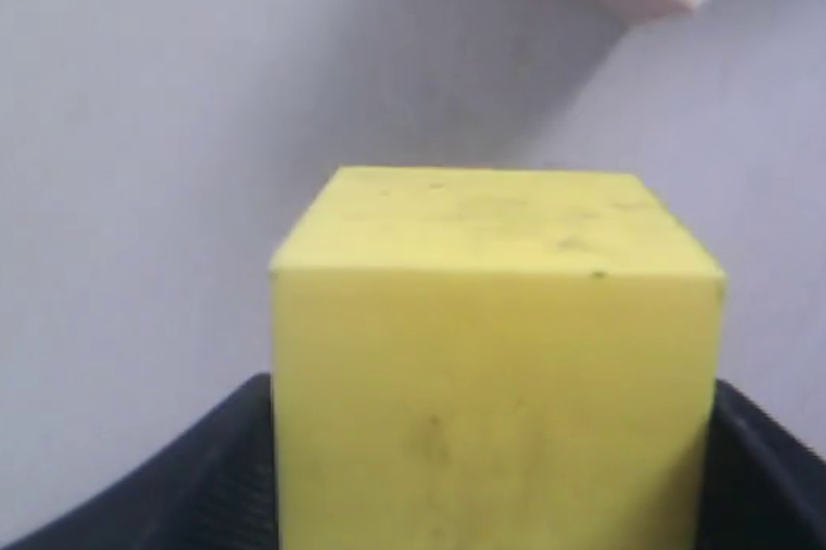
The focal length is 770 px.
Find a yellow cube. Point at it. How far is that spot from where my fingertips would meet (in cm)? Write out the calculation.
Where the fingertips would meet: pixel (500, 433), depth: about 12.0 cm
Yellow cube: pixel (497, 337), depth: about 10.0 cm
Forward = object depth - fingertip depth = 10.0 - 12.0 = -2.0 cm
Right of the fingertips: about -0.1 cm
Down from the fingertips: about -1.8 cm
Distance = sqrt(forward^2 + right^2 + down^2) = sqrt((-2.0)^2 + (-0.1)^2 + (-1.8)^2) = 2.7 cm
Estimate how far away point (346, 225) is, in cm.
11.3
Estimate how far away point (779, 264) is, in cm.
25.9
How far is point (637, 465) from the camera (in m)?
0.105
